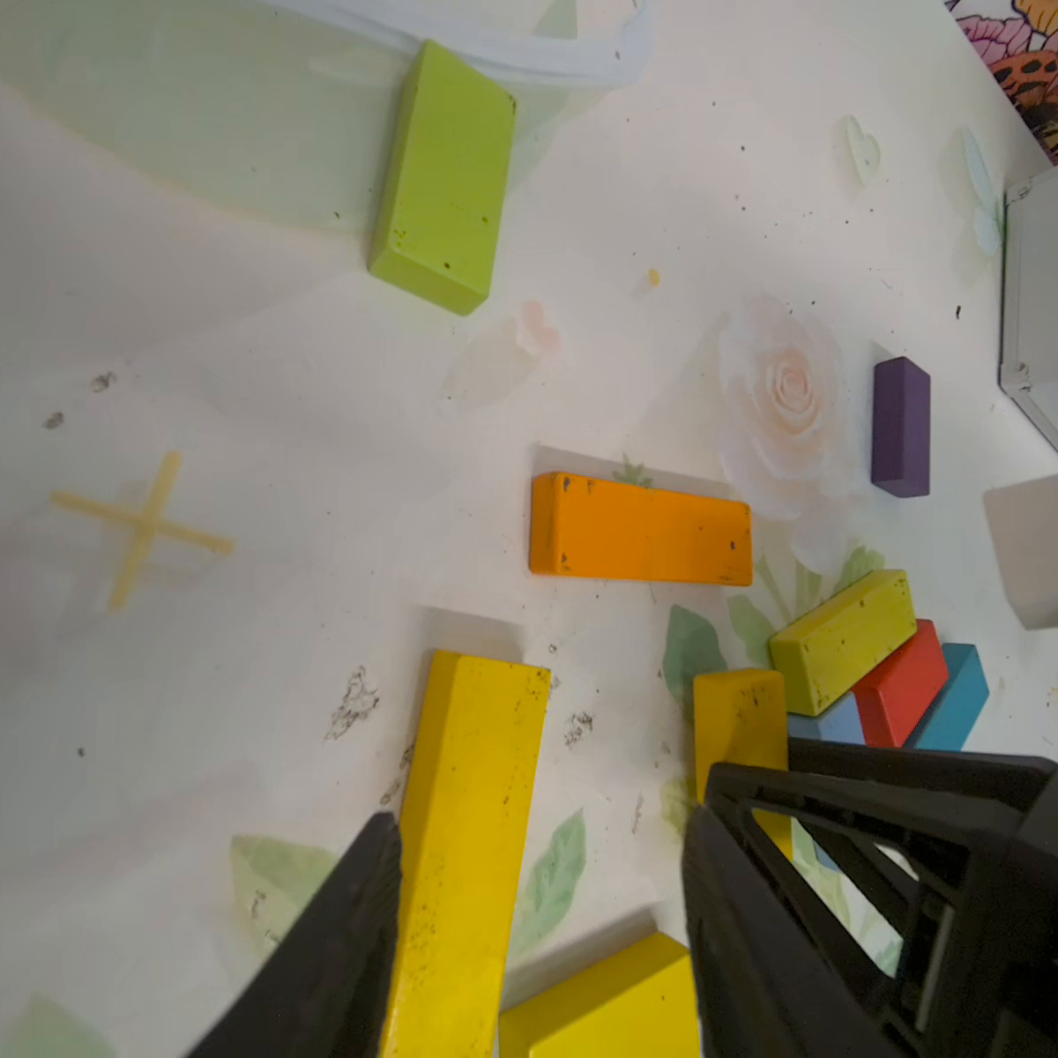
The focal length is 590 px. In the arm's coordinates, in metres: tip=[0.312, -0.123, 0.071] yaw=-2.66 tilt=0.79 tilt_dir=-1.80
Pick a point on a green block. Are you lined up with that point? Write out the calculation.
Green block: at (444, 178)
Where the gripper would land, going straight down: (410, 753)
Gap right in the picture ≈ 0.005 m
Gap up in the picture ≈ 0.139 m
Picture right, in the arm's axes = (cos(yaw), sin(yaw)) = (cos(-2.66), sin(-2.66)) = (-0.886, -0.463)
Picture up, in the arm's axes = (-sin(yaw), cos(yaw)) = (0.463, -0.886)
Move = gap right × picture right + gap up × picture up = 0.005 × (-0.886, -0.463) + 0.139 × (0.463, -0.886) = (0.060, -0.125) m
Target = tip + move = (0.312, -0.123) + (0.060, -0.125) = (0.372, -0.248) m
Length of the move = √(0.060² + (-0.125)²) = 0.139 m
Lined up (within 0.02 m)? 0.139 ≥ 0.02, so no
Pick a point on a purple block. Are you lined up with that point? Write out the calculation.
Purple block: at (900, 425)
Where the gripper would land, going straight down: (410, 753)
Gap right in the picture ≈ 0.245 m
Gap up in the picture ≈ 0.108 m
Picture right, in the arm's axes = (cos(yaw), sin(yaw)) = (cos(-2.66), sin(-2.66)) = (-0.886, -0.463)
Picture up, in the arm's axes = (-sin(yaw), cos(yaw)) = (0.463, -0.886)
Move = gap right × picture right + gap up × picture up = 0.245 × (-0.886, -0.463) + 0.108 × (0.463, -0.886) = (-0.167, -0.209) m
Target = tip + move = (0.312, -0.123) + (-0.167, -0.209) = (0.145, -0.332) m
Length of the move = √((-0.167)² + (-0.209)²) = 0.268 m
Lined up (within 0.02 m)? 0.268 ≥ 0.02, so no
